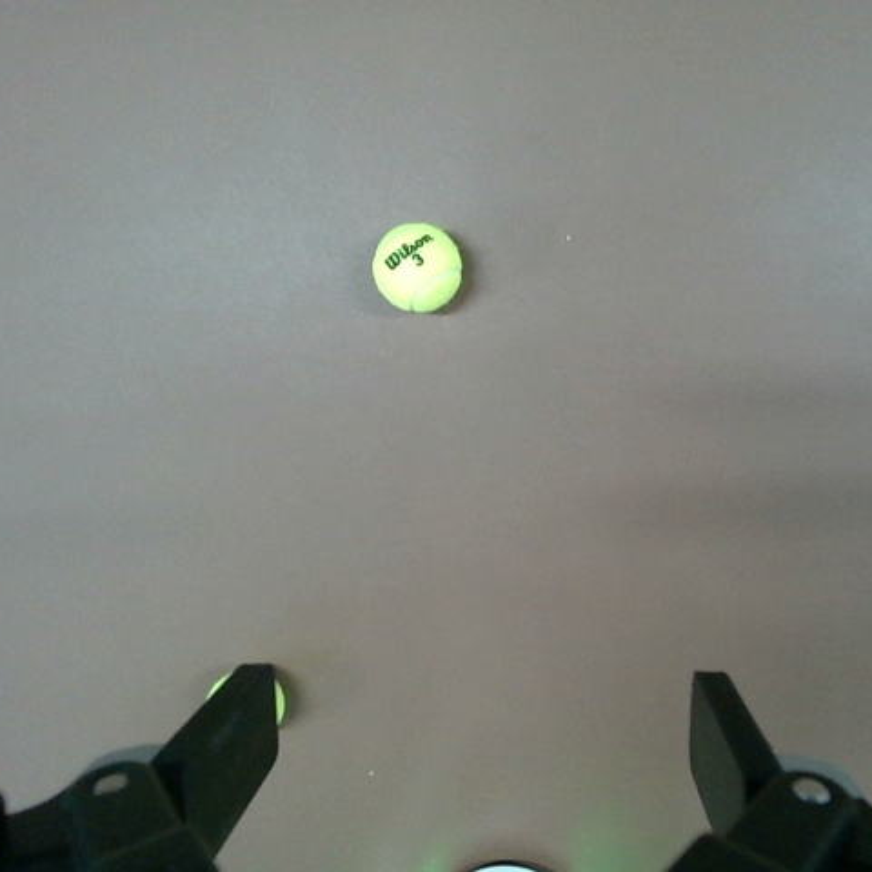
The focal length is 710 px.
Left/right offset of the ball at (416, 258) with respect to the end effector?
0.074 m to the left
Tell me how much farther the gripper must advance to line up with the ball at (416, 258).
approximately 0.376 m
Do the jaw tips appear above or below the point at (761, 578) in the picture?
below
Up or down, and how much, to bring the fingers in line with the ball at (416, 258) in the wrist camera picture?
0.168 m up
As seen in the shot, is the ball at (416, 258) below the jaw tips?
no
